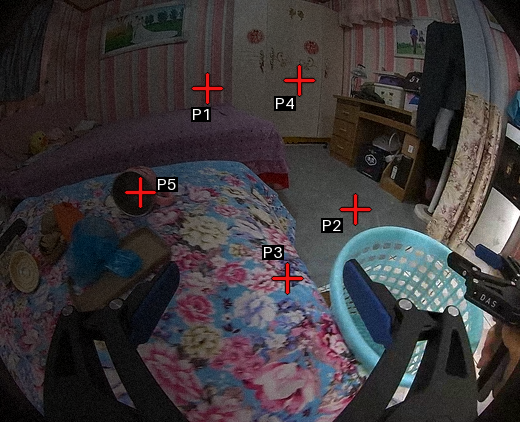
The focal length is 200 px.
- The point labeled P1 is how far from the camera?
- Roughly 241.9 cm
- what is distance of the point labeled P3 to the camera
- Roughly 20.2 cm
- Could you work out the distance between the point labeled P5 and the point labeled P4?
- Roughly 254.2 cm
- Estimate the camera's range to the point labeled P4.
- Roughly 216.8 cm
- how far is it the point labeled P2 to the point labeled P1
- Roughly 247.2 cm
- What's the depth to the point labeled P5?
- Roughly 30.6 cm
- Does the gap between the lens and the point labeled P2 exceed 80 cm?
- Yes
